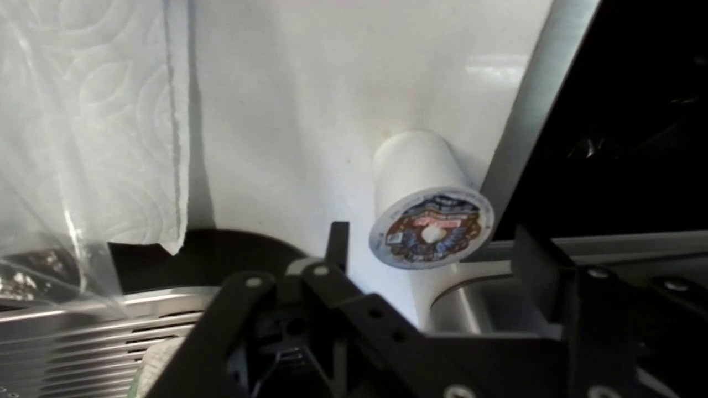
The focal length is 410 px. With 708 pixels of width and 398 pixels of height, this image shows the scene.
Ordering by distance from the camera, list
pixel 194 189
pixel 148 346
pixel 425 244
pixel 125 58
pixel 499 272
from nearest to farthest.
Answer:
1. pixel 125 58
2. pixel 425 244
3. pixel 194 189
4. pixel 148 346
5. pixel 499 272

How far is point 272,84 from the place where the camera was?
150 mm

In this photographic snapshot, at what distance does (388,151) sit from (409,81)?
0.099ft

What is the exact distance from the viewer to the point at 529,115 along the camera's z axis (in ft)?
0.563

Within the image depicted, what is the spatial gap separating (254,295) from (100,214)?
0.118 metres

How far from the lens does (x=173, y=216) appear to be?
0.609 feet

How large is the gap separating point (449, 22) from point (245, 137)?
89 mm

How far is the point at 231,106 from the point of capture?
0.509 ft

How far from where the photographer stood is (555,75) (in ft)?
0.520

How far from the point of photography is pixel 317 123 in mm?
165

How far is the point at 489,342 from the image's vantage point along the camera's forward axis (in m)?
0.093

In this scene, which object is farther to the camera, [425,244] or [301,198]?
[301,198]

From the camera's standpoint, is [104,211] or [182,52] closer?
[182,52]

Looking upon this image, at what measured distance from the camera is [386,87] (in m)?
0.156

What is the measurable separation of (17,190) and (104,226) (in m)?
0.034

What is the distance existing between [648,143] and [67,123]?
0.251 m

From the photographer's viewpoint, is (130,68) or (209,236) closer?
(130,68)

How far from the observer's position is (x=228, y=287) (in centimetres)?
11.0

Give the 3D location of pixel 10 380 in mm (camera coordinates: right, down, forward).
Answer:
(-188, 97, 220)

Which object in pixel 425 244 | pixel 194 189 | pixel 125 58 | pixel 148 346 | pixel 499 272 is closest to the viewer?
pixel 125 58

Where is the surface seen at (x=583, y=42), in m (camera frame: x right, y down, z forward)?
(0.083, -0.058, 0.150)

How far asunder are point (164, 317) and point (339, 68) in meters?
0.140

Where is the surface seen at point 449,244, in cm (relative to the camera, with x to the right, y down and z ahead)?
(3.8, 1.8, 16.5)
